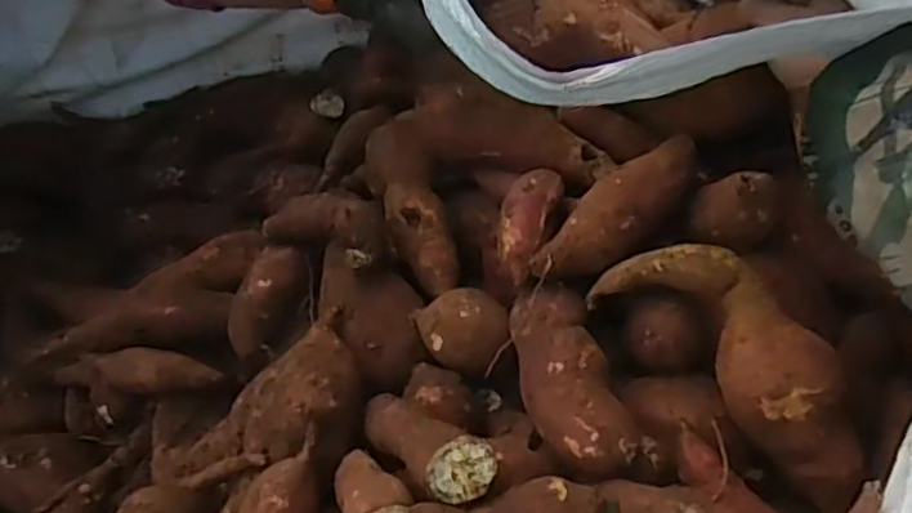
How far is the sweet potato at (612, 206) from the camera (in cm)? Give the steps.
Opposite edges: (543, 277), (686, 135)
Physical size ≈ 15.2 cm
Size in the image = √((686 − 543)² + (277 − 135)²) = 202 px
Focal length ≈ 750 px
Depth = focal length × physical size ÷ size in the image = 750 × 15.2 ÷ 202 = 56.4 cm
